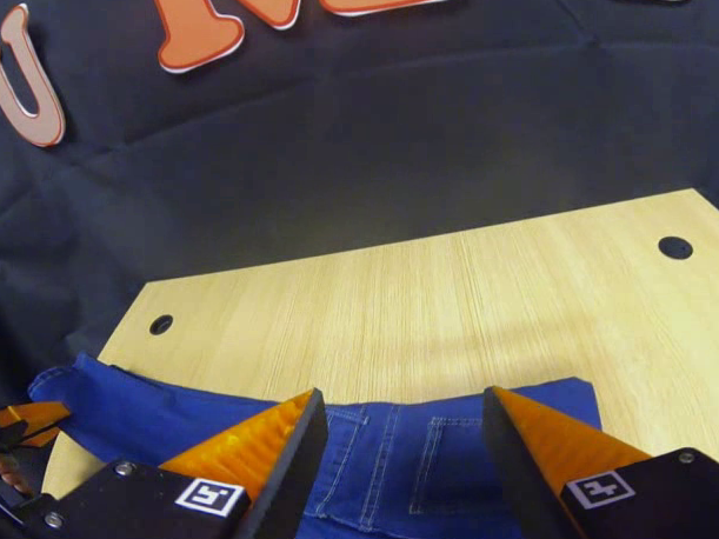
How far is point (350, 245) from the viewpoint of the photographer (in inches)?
23.54

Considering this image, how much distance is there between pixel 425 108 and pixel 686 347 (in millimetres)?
428

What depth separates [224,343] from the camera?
52.8 centimetres

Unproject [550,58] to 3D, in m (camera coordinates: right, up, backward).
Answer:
(0.210, 0.264, -0.318)

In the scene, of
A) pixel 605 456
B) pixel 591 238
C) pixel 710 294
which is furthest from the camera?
pixel 591 238

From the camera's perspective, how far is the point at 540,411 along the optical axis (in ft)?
0.388

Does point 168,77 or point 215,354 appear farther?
point 215,354

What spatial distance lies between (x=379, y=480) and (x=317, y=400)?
0.696 feet

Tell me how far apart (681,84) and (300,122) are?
20.46 inches

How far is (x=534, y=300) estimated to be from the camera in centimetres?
41.9

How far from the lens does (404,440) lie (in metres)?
0.319

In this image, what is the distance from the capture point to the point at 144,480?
72 mm

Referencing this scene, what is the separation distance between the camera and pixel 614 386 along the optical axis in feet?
0.956

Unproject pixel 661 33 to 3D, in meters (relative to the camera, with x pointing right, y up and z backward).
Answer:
(0.362, 0.316, -0.253)

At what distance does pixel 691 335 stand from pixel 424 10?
0.488 metres

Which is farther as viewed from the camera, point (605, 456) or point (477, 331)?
point (477, 331)

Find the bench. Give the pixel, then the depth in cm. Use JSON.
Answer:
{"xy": [519, 310], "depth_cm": 41.7}

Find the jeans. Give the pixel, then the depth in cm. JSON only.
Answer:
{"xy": [390, 474], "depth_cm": 29.0}

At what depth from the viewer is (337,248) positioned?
1.991ft
